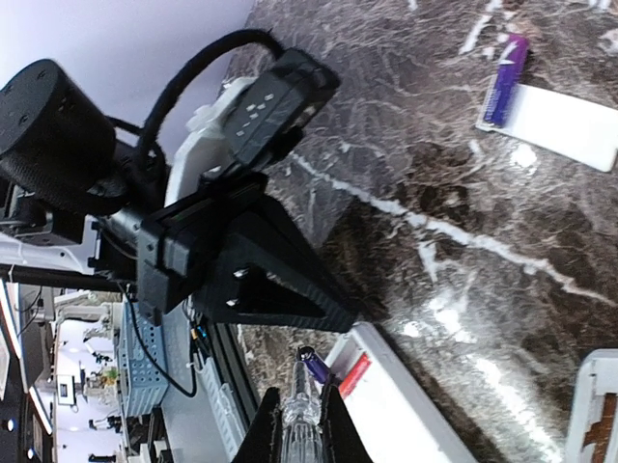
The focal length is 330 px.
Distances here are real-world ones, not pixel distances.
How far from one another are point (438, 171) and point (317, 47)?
17.4cm

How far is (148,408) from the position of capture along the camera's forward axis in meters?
0.667

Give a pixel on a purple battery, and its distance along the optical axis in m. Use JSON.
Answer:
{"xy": [506, 79], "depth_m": 0.107}

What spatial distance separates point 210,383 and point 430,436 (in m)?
0.326

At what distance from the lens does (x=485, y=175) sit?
4.95 inches

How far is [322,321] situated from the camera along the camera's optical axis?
16.7 centimetres

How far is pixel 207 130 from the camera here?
135 millimetres

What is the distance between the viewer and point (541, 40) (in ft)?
0.325

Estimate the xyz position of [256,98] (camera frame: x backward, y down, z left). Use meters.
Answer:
(-0.124, -0.053, 0.017)

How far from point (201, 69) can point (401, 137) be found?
0.361ft

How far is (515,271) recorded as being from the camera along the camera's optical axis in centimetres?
11.0

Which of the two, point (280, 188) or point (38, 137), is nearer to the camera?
point (38, 137)

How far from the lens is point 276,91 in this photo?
0.392ft

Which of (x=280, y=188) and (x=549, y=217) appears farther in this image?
(x=280, y=188)

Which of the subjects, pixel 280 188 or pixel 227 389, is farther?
pixel 227 389

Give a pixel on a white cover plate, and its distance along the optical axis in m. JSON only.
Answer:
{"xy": [570, 127], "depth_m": 0.091}

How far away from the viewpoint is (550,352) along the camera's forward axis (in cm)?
9.2

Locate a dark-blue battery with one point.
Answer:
(314, 366)

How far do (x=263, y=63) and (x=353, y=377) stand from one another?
13.32 inches

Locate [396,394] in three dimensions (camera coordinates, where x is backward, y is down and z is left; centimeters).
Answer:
(-13.5, 7.4, -4.4)
